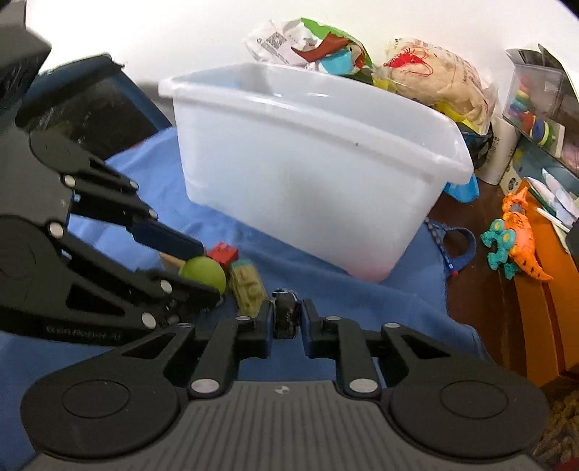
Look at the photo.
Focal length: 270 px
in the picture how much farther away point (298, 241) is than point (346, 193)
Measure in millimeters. 59
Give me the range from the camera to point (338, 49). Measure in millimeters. 404
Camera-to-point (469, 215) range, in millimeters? 364
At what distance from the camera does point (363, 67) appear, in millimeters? 456
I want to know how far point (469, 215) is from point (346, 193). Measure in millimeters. 308
